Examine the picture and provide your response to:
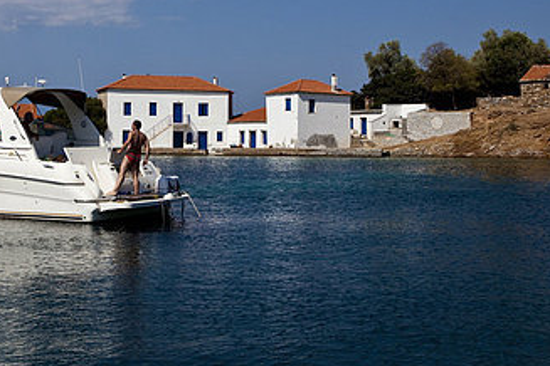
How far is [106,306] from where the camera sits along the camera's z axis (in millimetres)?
10169

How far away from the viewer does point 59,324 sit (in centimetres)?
920

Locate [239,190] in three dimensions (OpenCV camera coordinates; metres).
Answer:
(-1.47, 0.30, 29.86)

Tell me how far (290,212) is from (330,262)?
8.31m

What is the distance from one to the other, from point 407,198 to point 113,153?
11851 millimetres

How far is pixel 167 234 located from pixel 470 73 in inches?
2280

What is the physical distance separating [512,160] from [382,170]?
14.7 metres

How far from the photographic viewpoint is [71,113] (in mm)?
20027

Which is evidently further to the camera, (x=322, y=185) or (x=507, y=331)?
(x=322, y=185)

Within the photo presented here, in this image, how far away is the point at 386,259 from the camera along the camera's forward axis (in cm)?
1449

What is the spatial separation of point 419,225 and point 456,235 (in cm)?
186

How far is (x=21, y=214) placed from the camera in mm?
18099

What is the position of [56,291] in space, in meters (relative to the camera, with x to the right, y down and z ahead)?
(-3.36, 1.68, 10.98)

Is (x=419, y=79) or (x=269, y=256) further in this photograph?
(x=419, y=79)

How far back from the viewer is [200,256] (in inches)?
561

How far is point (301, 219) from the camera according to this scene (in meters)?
20.7

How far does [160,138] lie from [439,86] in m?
26.2

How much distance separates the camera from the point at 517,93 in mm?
71669

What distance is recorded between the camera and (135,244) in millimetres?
15443

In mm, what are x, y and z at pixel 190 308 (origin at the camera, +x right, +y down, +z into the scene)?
(-1183, 1745, 10204)

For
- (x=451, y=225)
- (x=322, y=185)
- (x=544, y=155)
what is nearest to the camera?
(x=451, y=225)

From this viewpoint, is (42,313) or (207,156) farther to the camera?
(207,156)

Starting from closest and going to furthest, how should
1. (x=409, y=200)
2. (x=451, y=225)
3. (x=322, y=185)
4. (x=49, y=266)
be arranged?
(x=49, y=266), (x=451, y=225), (x=409, y=200), (x=322, y=185)
